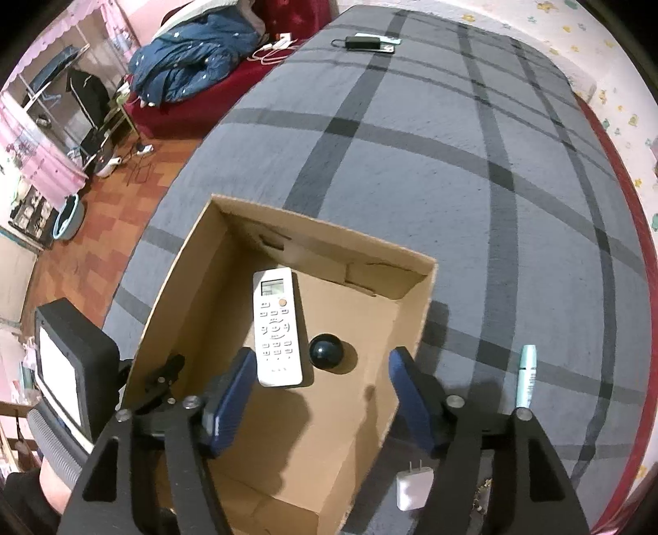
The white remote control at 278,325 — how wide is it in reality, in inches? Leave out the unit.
1.8

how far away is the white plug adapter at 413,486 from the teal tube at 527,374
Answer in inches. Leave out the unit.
7.7

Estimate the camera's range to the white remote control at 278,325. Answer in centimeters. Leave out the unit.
26.9

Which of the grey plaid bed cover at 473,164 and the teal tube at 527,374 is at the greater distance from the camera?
grey plaid bed cover

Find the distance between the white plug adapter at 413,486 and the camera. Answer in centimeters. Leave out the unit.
20.6

